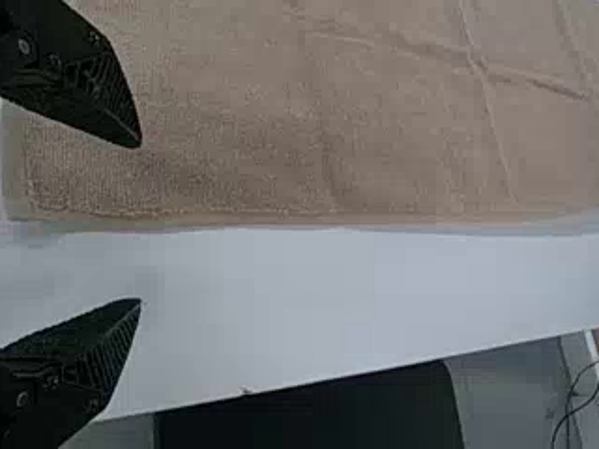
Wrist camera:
the point at x=489, y=126 z distance from camera	42.1 centimetres
closer to camera (the point at x=70, y=305 vs the point at x=317, y=251)	the point at x=70, y=305
the point at x=556, y=345 range from camera	152.8 centimetres
the point at x=496, y=70 farther than the point at x=208, y=137 by	16.7 centimetres
the point at x=528, y=315 camera depth	36.4 centimetres
estimated 3D distance, the point at x=208, y=137 to the point at x=317, y=251	11.3 centimetres
the point at x=70, y=305 / the point at x=496, y=70 distance	46.9 centimetres
